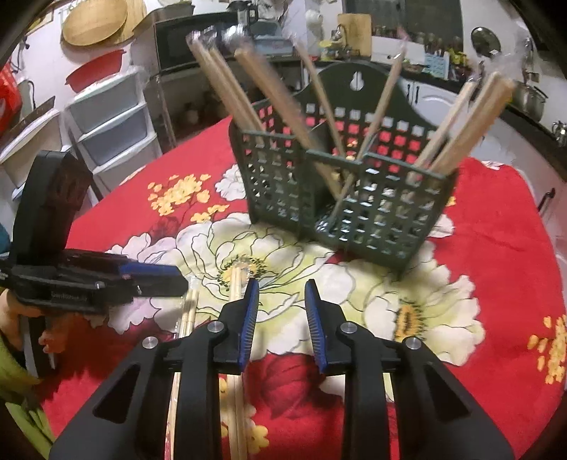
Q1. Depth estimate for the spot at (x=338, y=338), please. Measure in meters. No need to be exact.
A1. About 0.07 meters.

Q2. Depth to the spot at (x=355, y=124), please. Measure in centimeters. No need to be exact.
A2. About 18 centimeters.

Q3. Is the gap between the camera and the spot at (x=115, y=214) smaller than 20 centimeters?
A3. Nope.

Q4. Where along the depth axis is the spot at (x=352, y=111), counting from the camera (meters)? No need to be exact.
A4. About 0.17 meters.

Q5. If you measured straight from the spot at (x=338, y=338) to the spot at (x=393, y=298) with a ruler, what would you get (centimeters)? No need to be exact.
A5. About 11 centimeters.

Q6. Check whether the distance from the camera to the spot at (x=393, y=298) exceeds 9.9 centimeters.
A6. Yep.

